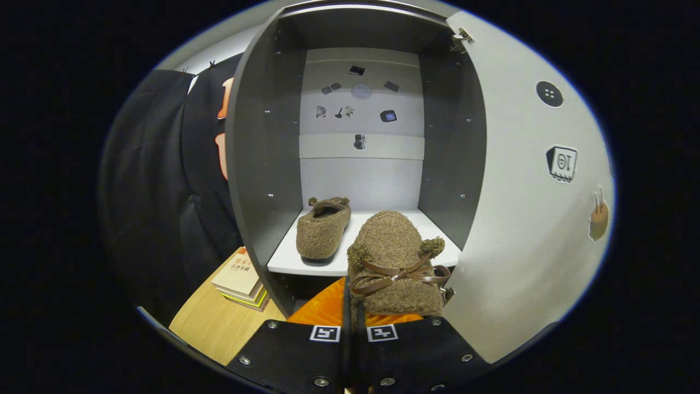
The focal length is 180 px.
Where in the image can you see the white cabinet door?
(525, 219)

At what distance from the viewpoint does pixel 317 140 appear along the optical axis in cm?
42.8

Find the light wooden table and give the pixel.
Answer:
(210, 325)

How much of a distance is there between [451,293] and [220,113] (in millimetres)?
1093

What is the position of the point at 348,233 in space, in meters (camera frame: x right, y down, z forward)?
(-0.012, 0.065, 0.342)

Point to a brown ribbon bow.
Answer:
(400,276)

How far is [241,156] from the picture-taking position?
0.181 m

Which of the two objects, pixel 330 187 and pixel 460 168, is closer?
pixel 460 168

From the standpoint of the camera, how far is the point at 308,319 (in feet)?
0.257

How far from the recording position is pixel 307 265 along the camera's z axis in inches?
9.60

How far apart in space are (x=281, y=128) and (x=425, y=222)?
1.276ft

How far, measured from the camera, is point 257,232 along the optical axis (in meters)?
0.226

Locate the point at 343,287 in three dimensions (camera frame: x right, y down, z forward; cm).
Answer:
(-0.8, 7.2, 12.1)

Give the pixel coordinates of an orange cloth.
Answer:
[322,309]

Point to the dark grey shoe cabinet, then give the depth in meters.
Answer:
[262,164], 0.238 meters

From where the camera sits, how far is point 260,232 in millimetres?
233

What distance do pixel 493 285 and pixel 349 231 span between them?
0.279 metres

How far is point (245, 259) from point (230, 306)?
8.03 inches

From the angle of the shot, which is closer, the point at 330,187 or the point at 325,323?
the point at 325,323

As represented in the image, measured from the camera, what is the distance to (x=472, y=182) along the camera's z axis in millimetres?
239

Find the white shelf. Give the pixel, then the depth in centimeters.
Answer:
[284,257], 25.8 centimeters

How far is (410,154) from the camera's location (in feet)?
1.466
